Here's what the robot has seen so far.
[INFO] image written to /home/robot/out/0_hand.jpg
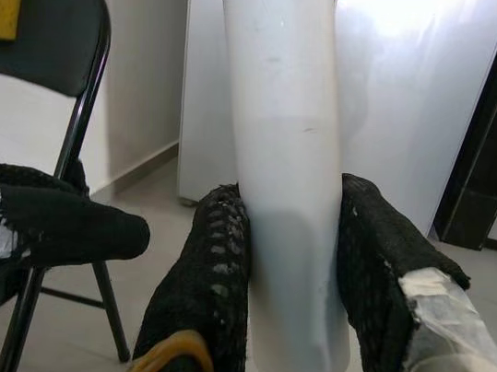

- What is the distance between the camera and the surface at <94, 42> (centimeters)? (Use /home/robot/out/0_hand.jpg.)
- approx. 49.2cm
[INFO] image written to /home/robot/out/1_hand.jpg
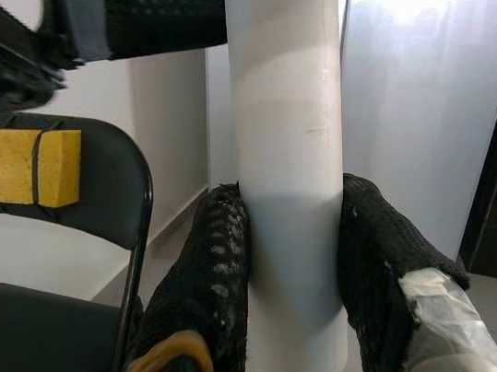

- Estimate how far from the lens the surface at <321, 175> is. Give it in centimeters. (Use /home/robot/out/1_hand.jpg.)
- approx. 8.0cm
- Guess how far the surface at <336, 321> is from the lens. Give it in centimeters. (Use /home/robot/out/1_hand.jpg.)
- approx. 8.8cm
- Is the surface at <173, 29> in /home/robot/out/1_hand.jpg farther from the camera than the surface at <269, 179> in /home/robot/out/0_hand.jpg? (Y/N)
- Y
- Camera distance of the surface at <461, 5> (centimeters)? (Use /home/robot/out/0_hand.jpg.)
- approx. 89.4cm
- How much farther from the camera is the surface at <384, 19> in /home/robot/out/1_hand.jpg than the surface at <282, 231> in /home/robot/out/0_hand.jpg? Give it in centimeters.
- 88.0cm
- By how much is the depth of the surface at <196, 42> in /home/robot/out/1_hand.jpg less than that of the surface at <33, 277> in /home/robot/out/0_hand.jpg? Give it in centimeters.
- 36.1cm
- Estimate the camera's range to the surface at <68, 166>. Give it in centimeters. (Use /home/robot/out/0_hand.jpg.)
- approx. 49.0cm
